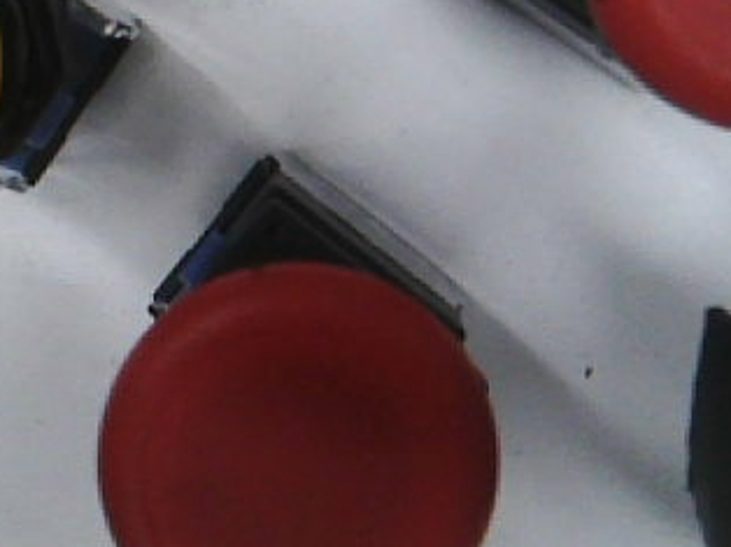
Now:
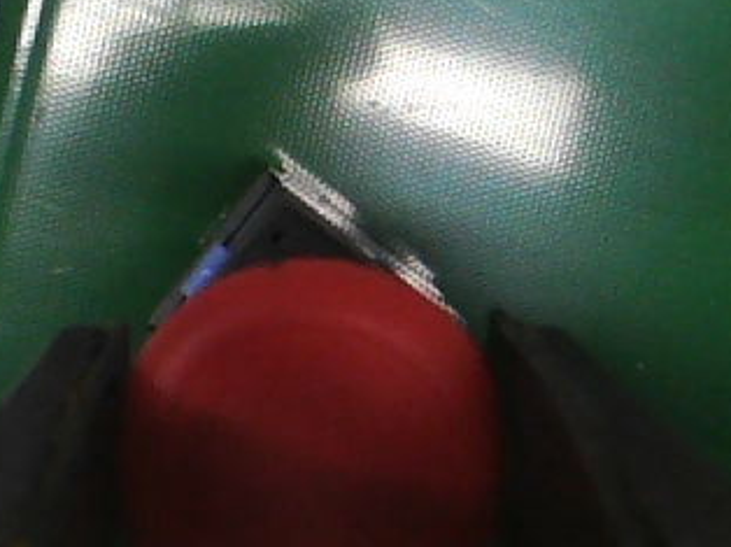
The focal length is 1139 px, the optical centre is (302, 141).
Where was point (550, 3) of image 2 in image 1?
out of view
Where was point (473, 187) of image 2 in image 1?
out of view
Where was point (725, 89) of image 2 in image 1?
out of view
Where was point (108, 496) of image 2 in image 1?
on the gripper
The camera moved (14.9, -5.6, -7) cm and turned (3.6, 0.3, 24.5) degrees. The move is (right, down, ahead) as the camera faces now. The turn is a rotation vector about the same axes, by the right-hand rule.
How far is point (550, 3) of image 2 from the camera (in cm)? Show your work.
Same point in image 1: out of view, so can't triangulate
Depth by eye ≈ 17.8 cm
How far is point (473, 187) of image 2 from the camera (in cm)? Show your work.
Same point in image 1: out of view, so can't triangulate
Depth by eye ≈ 17.9 cm
